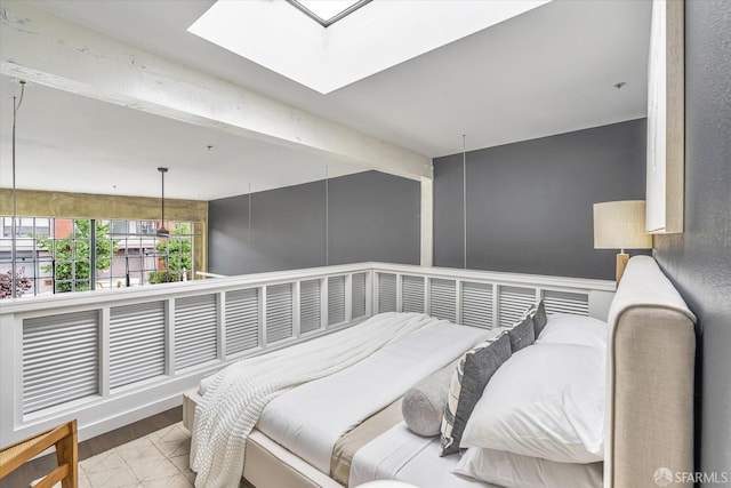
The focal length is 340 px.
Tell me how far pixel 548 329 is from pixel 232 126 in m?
2.43

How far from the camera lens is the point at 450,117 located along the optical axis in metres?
3.12

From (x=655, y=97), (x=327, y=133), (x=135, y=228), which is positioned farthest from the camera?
(x=135, y=228)

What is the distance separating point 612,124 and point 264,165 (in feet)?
14.1

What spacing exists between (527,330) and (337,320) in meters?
2.50

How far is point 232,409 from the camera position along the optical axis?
1.65 m

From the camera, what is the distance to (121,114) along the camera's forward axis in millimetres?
3051

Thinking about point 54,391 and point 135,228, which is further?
point 135,228

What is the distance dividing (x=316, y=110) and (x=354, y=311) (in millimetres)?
2334

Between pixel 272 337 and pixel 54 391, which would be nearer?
pixel 54 391

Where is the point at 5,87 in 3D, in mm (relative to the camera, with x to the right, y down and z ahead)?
(-2542, -1104, 2420)

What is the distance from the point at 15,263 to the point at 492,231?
13.9 ft

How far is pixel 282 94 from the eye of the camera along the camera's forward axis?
2.63 metres

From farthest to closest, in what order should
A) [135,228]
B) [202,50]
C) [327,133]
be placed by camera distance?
[135,228] > [327,133] > [202,50]

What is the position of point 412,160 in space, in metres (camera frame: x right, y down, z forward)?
(0.60, -1.05, 4.31)

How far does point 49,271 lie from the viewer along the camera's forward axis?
8203 mm

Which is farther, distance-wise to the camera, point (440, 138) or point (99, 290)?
point (440, 138)

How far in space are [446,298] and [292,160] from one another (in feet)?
9.34

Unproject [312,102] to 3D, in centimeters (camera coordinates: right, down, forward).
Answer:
(-43, -115, 279)

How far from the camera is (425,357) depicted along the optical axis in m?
2.07

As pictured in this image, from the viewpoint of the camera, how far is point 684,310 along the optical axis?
52 cm

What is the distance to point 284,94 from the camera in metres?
2.63

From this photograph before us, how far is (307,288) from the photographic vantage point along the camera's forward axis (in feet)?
11.9
